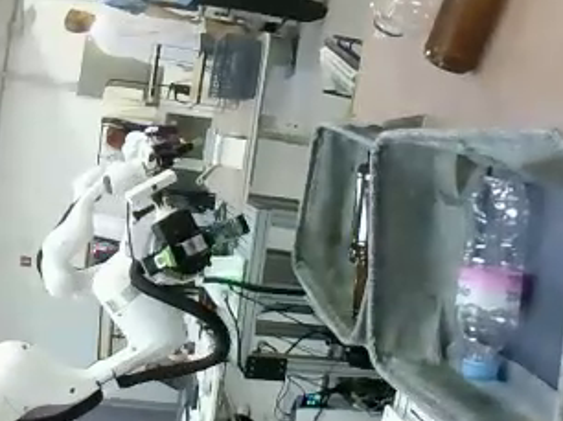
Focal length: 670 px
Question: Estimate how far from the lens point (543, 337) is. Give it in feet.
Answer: 1.6 feet

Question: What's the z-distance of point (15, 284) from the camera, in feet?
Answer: 18.6 feet

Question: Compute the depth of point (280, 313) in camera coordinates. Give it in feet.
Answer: 7.9 feet

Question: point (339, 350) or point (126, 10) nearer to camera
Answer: point (339, 350)

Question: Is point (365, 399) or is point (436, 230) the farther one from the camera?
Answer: point (365, 399)

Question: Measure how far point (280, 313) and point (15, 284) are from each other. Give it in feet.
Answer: 13.3 feet

